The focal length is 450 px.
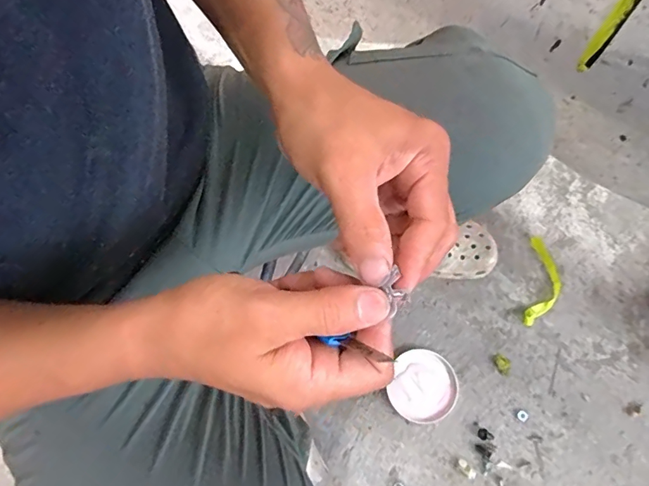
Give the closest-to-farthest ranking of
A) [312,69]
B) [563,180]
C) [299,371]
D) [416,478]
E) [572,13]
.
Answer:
1. [299,371]
2. [312,69]
3. [572,13]
4. [416,478]
5. [563,180]

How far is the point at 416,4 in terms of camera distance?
0.602m

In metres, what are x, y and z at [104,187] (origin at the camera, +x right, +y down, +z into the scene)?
(-0.138, -0.035, 0.279)

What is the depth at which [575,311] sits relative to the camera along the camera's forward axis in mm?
728

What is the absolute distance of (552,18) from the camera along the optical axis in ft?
1.651

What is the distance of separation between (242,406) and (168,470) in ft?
0.267

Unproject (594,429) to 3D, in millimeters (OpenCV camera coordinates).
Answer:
(406, 280, 673)

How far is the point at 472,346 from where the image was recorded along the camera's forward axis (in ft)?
2.339

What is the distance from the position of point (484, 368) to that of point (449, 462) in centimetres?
14.9

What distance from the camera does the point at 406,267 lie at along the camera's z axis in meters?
0.216

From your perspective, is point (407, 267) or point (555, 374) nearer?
point (407, 267)

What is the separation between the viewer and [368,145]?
210 mm

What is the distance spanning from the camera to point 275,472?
1.006 feet

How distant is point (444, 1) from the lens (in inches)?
23.40

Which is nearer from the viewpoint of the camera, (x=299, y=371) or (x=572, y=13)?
(x=299, y=371)

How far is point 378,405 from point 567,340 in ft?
1.052

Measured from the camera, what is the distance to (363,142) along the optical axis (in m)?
0.210

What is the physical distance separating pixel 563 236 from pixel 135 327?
76.0cm

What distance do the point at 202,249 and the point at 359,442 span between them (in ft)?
1.470

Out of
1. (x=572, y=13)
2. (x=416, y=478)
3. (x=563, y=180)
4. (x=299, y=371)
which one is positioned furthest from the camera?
(x=563, y=180)

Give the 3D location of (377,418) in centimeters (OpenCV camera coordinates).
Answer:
(7.9, 26.6, 67.5)

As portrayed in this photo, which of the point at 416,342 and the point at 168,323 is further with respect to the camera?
the point at 416,342

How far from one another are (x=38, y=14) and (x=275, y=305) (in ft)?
0.541
